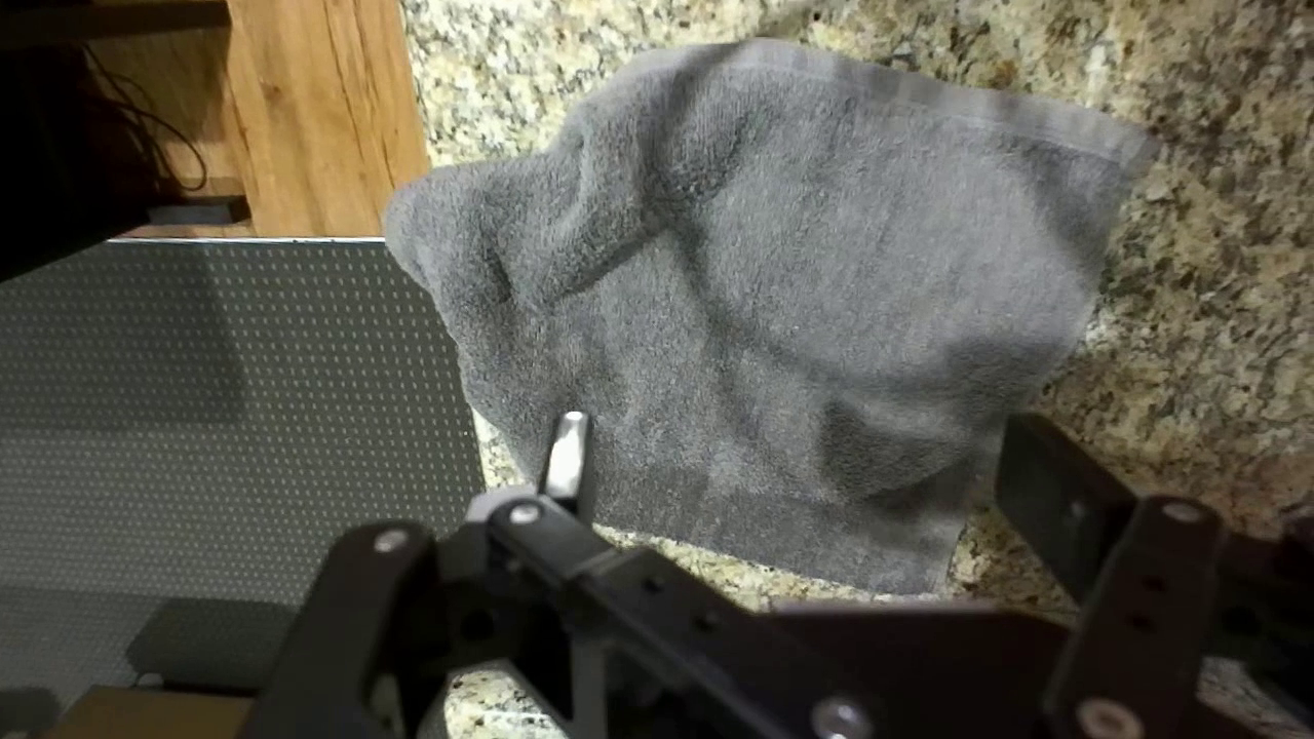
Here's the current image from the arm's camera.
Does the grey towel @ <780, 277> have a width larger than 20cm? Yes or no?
Yes

